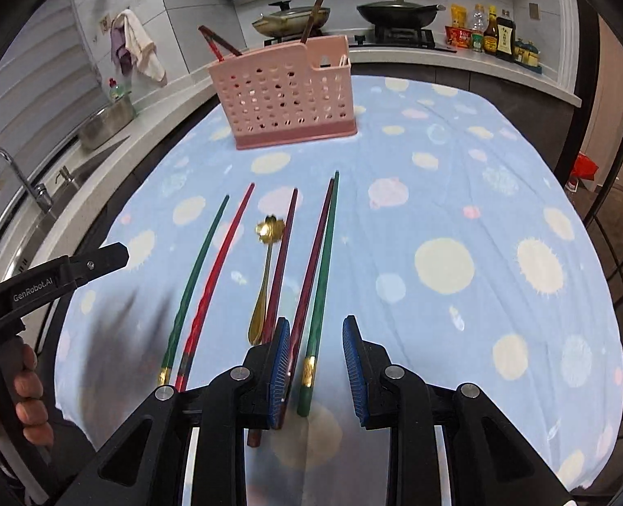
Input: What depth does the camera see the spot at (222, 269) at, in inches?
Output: About 8.6 in from the camera.
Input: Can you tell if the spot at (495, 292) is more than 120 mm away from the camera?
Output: yes
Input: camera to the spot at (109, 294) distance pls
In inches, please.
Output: 9.1 in.
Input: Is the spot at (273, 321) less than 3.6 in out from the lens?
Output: no
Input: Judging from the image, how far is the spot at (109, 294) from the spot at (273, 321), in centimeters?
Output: approx 22.2 cm
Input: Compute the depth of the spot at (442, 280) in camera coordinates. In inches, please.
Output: Maybe 6.9 in.
